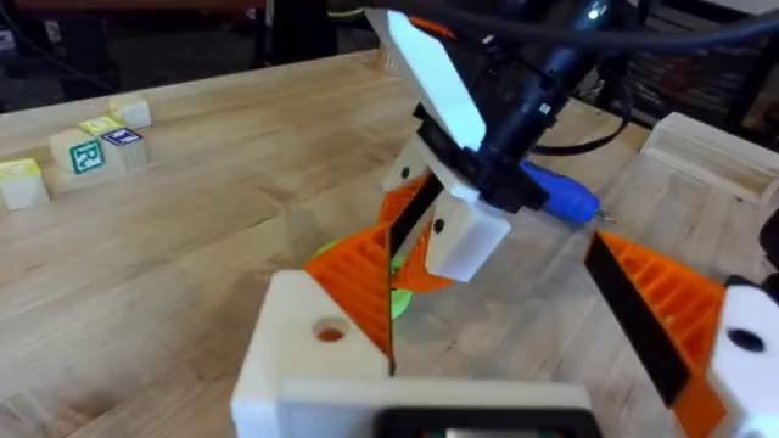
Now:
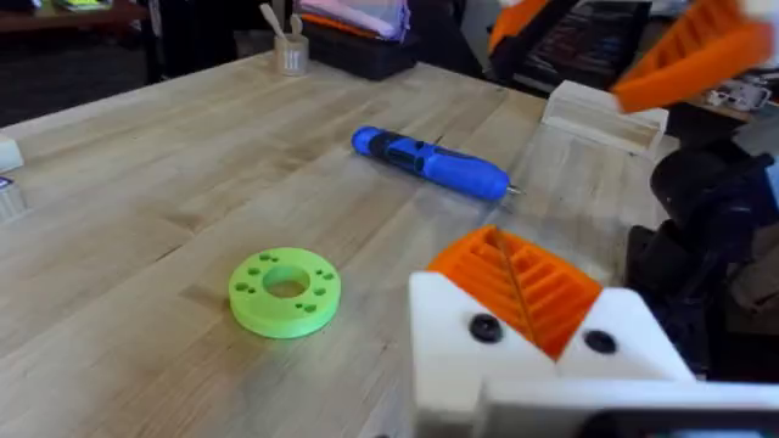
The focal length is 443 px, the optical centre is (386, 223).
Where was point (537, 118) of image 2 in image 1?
[636, 148]
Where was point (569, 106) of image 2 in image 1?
[673, 140]
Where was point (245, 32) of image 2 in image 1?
[348, 30]
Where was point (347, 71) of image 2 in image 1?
hidden
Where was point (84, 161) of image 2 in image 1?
[199, 128]
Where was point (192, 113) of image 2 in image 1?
[296, 98]
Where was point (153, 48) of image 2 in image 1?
[263, 36]
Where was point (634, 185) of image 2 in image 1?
[738, 232]
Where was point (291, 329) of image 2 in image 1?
hidden
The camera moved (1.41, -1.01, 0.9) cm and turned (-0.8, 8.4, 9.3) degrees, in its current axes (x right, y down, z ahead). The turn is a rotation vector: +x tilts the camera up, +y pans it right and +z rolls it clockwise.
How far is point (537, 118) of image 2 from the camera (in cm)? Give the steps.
Same point in image 1: (636, 148)
Lens distortion: small
With the camera's turn undone = (636, 148) rotated by (0.8, -8.4, -9.3) degrees = (543, 115)
Parallax in x = 543 − 537 = 6 px, too small to triangulate
Depth by eye ≈ 80.3 cm
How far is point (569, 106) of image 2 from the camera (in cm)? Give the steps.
Same point in image 1: (673, 140)
Lens distortion: small
With the camera's turn undone = (673, 140) rotated by (0.8, -8.4, -9.3) degrees = (573, 103)
Parallax in x = 573 − 569 = 4 px, too small to triangulate
Depth by eye ≈ 77.6 cm
